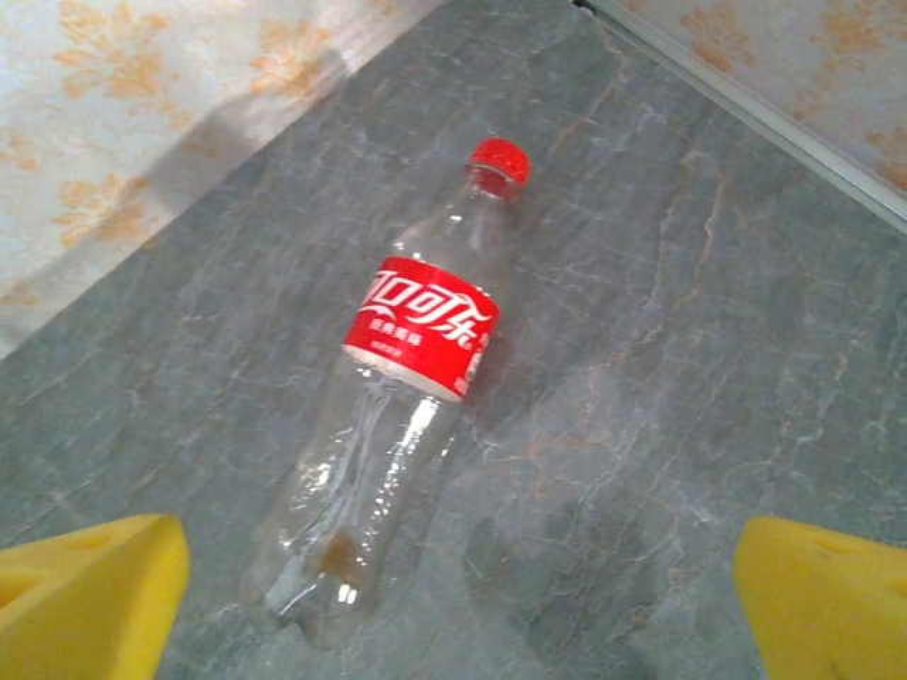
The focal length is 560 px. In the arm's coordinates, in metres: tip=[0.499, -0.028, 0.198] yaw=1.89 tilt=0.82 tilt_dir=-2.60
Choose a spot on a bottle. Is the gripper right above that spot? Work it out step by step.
Bottle: pixel (423, 325)
Going straight down, the gripper lands at: (548, 533)
Offset right in the image: about -0.043 m
Offset up in the image: about 0.084 m
Image right, in the arm's axes = (cos(yaw), sin(yaw)) = (cos(1.89), sin(1.89)) = (-0.314, 0.949)
Image up, in the arm's axes = (-sin(yaw), cos(yaw)) = (-0.949, -0.314)
Move = offset right * image right + offset up * image up = -0.043 * (-0.314, 0.949) + 0.084 * (-0.949, -0.314) = (-0.066, -0.067) m
Goal = tip + move = (0.499, -0.028) + (-0.066, -0.067) = (0.433, -0.095) m
Length of the move = sqrt((-0.066)^2 + (-0.067)^2) = 0.094 m
Lined up (within 0.02 m)? 0.094 >= 0.02, so no
